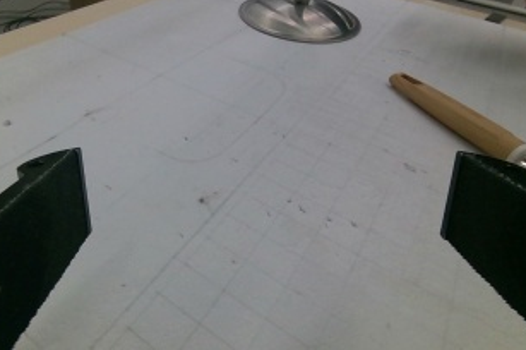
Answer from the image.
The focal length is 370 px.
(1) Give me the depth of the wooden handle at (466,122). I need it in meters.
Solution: The depth is 0.279 m.
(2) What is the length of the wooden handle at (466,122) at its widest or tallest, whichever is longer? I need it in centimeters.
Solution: 12.1 cm end to end.
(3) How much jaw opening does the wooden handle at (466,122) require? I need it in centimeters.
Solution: About 2.1 cm across.
